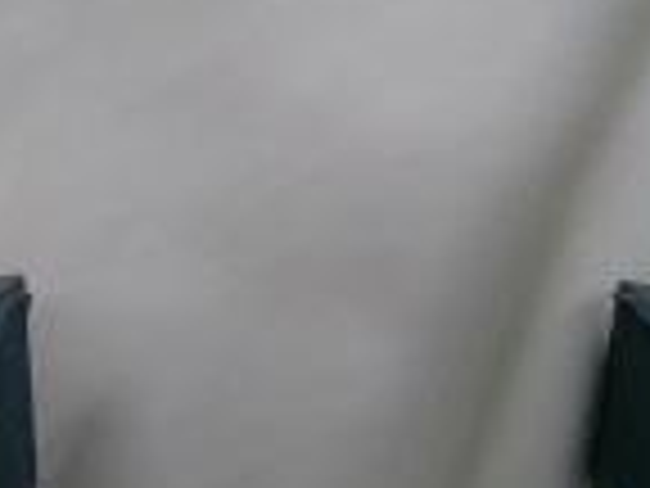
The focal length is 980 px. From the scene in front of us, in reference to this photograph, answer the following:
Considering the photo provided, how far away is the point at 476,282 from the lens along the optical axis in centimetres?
14.1

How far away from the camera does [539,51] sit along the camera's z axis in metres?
0.16

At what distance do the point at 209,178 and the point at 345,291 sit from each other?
27mm

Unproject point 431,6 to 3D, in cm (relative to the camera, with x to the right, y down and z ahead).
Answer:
(1.7, -3.9, 16.7)

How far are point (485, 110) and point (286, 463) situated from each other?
0.220 ft

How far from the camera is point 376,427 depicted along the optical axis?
0.415 feet

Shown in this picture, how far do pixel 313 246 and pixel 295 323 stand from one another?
0.01m

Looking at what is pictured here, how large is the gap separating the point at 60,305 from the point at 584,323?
71 millimetres

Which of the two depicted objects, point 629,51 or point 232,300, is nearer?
point 232,300

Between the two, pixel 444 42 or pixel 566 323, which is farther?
pixel 444 42

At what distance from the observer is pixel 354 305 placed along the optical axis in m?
0.14

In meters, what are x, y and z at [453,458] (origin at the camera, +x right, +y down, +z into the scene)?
(0.016, 0.027, 0.125)

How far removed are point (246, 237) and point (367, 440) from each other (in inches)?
1.34

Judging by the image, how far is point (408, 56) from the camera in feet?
0.53

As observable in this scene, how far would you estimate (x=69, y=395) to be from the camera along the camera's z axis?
4.96 inches

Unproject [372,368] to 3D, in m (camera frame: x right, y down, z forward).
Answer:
(0.006, 0.017, 0.131)

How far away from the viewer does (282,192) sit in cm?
14.4

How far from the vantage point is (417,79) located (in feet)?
0.53

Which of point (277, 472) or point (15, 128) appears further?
point (15, 128)

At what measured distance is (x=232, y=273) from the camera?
0.448 ft

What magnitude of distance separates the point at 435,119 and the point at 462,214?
0.053 feet
